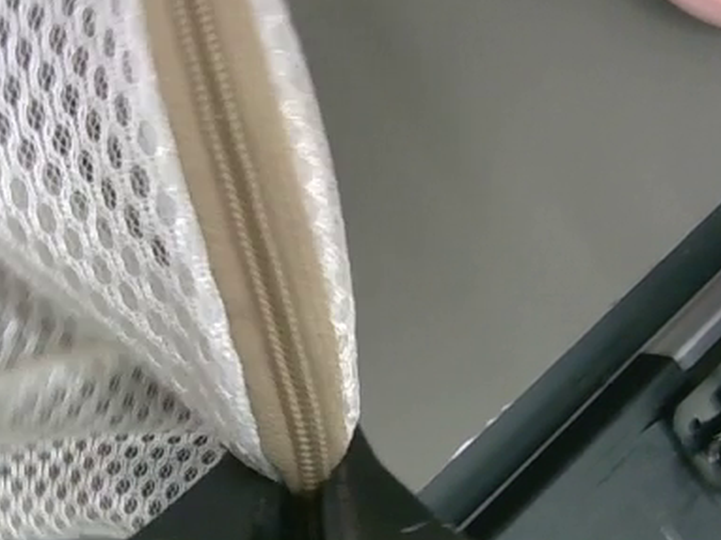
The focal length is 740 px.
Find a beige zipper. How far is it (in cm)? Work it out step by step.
Position in the image: (208, 51)
Edge pixels: (190, 189), (292, 161)
Size in the image = sqrt((292 - 190)^2 + (189 - 161)^2) = 106 px
Real size ≈ 1.4 cm
Distance from the camera = focal length * real size / size in the image = 740 * 1.4 / 106 = 9.8 cm
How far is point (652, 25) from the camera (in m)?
0.29
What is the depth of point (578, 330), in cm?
30.3
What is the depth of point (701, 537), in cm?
33.7
